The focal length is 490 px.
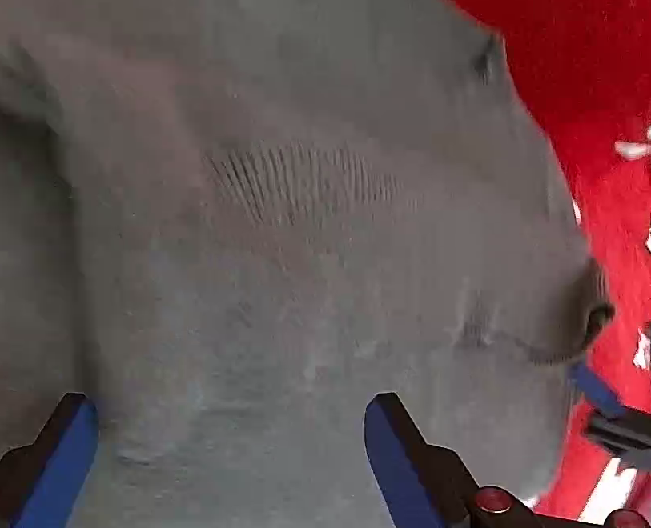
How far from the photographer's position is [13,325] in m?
0.114

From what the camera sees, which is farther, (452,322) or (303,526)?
(452,322)

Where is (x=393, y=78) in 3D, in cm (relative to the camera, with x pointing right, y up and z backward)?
(3.8, 9.6, -24.5)

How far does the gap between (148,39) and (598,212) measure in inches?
20.77

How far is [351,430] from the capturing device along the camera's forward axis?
0.633ft

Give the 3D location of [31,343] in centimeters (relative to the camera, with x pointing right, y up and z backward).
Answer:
(-8.0, -2.2, -11.7)

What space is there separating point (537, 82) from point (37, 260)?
1.139ft

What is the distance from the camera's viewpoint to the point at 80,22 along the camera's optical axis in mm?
142

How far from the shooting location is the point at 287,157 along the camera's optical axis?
168 mm

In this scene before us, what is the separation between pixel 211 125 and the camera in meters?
0.153

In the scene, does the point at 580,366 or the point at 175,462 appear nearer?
the point at 175,462

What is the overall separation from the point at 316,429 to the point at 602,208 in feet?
1.643

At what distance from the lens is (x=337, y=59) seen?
220 millimetres

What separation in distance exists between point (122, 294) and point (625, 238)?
67.6 centimetres

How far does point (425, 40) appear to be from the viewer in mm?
260

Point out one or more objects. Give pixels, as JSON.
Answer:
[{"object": "grey knit garment", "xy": [194, 175]}]

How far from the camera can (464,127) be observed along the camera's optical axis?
0.284m

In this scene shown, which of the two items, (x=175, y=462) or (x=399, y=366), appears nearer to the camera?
(x=175, y=462)
